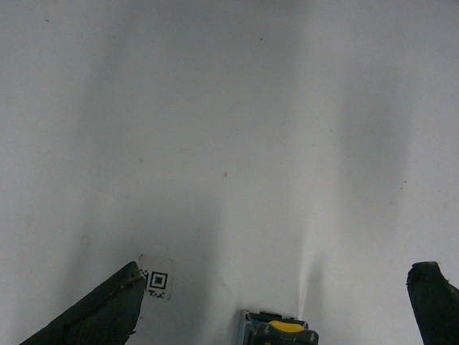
[request] does the small code sticker fall within 1.3 inches of gripper tips
Answer in JSON.
[reply] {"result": false}
